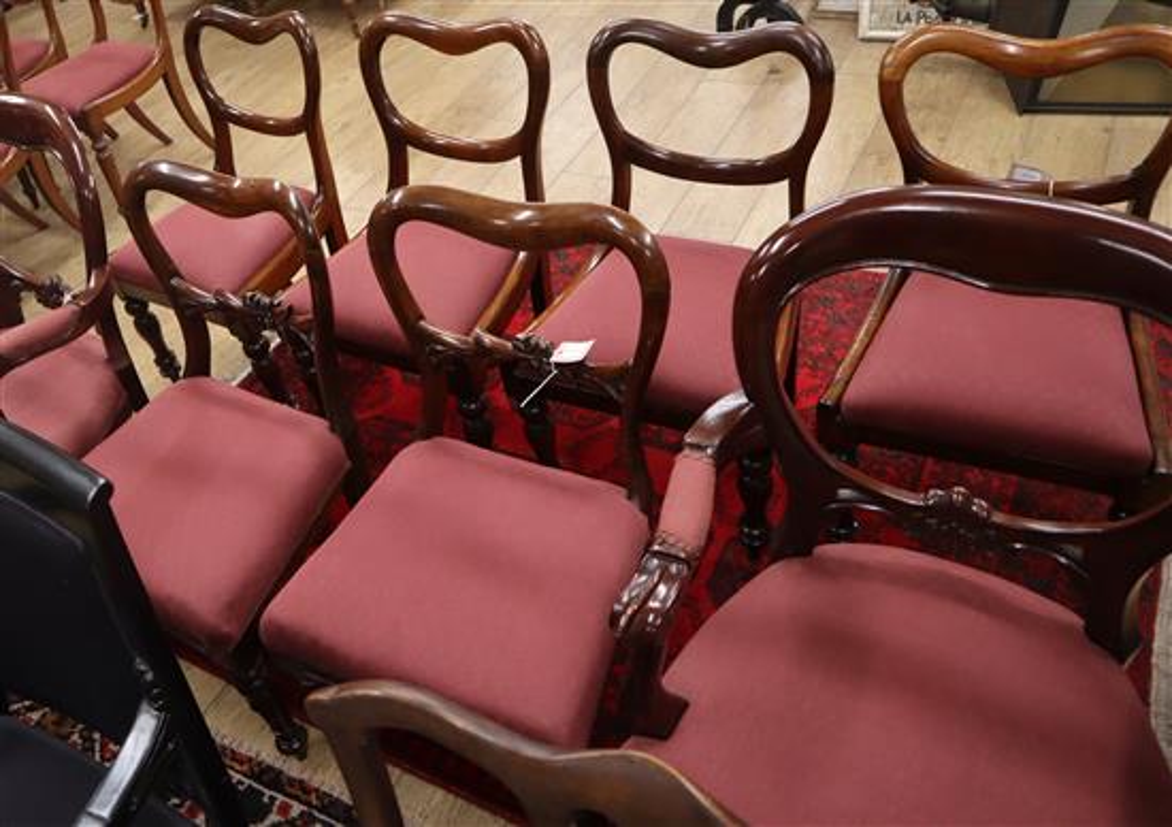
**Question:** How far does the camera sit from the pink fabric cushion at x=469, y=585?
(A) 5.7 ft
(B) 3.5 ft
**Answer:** A

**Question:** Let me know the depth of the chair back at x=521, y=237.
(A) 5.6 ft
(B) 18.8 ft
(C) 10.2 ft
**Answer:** A

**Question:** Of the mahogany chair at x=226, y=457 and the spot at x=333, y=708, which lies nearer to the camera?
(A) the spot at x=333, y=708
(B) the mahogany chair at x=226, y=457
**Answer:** A

